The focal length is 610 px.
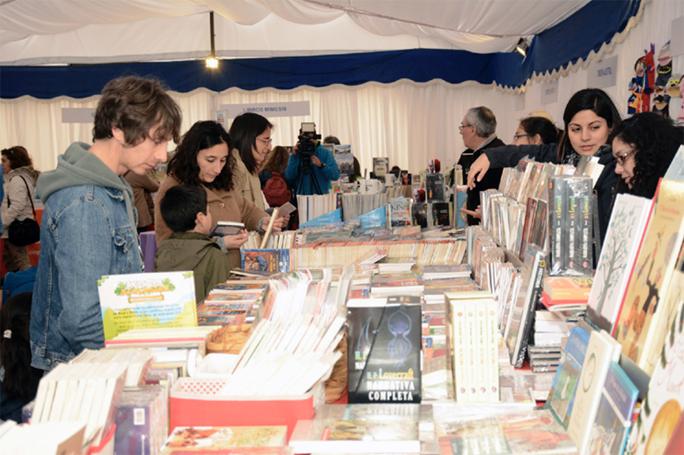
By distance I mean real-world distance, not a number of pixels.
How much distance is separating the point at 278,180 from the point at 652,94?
4444 millimetres

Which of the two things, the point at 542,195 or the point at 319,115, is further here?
the point at 319,115

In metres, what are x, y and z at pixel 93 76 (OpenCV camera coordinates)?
(-4.76, -2.88, 11.74)

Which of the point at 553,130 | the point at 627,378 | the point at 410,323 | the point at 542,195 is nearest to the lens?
the point at 627,378

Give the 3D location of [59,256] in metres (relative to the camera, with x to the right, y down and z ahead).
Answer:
(-0.84, 0.09, 1.82)

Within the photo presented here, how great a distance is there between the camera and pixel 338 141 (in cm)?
1041

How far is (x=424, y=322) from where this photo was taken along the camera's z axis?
217 cm

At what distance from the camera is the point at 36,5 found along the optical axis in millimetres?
7000

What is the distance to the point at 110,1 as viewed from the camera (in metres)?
7.15

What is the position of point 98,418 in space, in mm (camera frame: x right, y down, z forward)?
(-500, 393, 1262)

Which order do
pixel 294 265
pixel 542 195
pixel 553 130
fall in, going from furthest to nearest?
pixel 553 130 → pixel 294 265 → pixel 542 195

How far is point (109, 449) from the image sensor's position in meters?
1.26

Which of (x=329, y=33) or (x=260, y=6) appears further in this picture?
(x=329, y=33)

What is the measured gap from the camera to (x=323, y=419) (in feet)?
4.93

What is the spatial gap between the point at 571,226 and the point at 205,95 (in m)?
11.0

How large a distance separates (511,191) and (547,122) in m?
2.16

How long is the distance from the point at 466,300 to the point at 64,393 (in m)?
0.97

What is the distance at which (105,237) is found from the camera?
1.87 metres

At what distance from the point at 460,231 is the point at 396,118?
27.5 feet

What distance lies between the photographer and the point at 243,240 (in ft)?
11.3

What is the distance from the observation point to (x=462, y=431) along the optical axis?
148cm

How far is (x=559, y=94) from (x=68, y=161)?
659 cm
